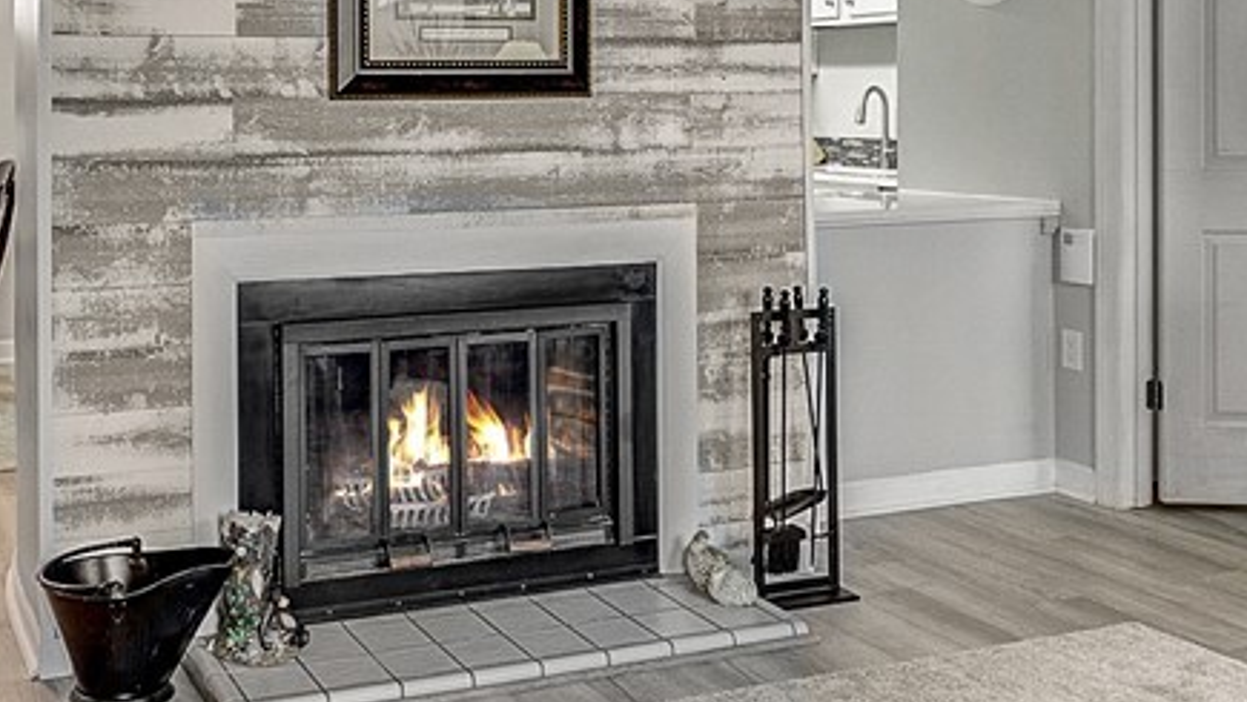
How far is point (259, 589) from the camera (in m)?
3.50
